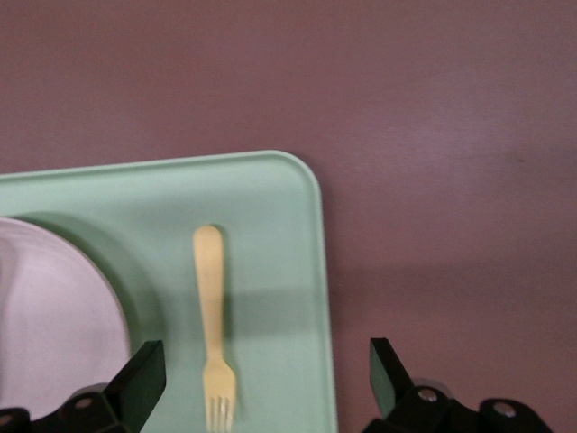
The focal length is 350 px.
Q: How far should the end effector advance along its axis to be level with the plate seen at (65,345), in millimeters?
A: 108 millimeters
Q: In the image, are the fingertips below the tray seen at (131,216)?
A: yes
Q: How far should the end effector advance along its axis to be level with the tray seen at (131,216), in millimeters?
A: 107 millimeters
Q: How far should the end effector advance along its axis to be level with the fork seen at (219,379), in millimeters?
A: 95 millimeters
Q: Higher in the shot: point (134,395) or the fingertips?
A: the fingertips
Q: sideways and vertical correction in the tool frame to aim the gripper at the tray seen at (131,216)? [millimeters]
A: left: 109 millimeters, up: 49 millimeters
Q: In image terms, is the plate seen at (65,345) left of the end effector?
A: yes
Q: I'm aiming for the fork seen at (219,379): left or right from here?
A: left
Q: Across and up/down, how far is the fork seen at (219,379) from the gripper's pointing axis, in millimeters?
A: left: 43 millimeters, down: 76 millimeters
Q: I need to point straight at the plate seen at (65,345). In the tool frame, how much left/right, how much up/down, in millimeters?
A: left: 168 millimeters, down: 54 millimeters
